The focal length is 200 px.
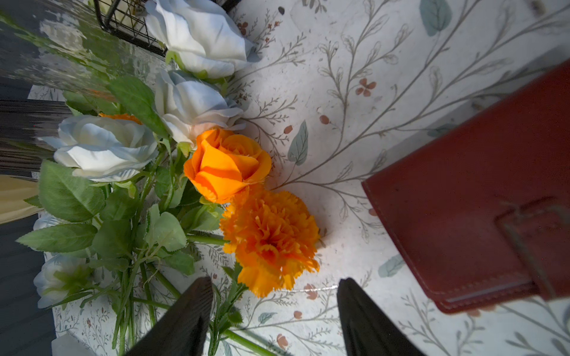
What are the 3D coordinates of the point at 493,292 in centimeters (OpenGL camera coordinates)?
(10.1, -5.1, -9.3)

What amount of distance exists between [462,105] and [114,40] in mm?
277

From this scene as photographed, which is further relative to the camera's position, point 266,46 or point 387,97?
point 266,46

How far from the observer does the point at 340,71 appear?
0.146 m

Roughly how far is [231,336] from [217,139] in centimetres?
17.8

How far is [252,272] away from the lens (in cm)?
11.7

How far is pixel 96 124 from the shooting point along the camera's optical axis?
173 millimetres

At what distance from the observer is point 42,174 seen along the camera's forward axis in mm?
170

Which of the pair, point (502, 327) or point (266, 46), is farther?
point (266, 46)

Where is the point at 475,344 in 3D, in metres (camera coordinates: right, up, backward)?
(0.114, -0.091, -0.115)

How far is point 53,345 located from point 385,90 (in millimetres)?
770

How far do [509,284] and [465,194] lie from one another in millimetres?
40

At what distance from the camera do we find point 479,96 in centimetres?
11.0

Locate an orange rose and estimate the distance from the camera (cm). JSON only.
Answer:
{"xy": [227, 163], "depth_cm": 13.9}

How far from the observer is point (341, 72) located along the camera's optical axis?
145mm

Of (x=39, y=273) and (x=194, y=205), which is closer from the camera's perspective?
(x=194, y=205)

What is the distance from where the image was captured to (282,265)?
0.391ft

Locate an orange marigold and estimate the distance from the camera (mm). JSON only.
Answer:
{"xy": [271, 237], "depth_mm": 129}

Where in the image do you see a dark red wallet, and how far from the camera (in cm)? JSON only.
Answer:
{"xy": [478, 200], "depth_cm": 9.4}

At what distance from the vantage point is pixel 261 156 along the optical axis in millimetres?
166
